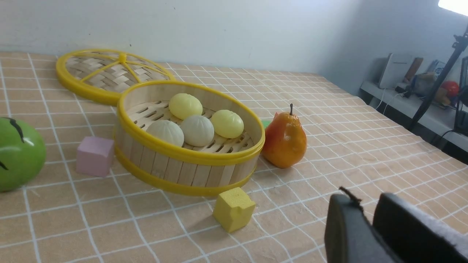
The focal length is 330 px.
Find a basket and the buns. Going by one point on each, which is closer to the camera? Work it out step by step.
Basket: pixel (190, 157), depth ≈ 40.7 cm
Buns: pixel (197, 130), depth ≈ 47.2 cm
Compare the depths: 40.7 < 47.2
Closer to the camera: basket
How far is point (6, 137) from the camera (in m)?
0.324
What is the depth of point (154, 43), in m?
0.773
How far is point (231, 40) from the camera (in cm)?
88.2
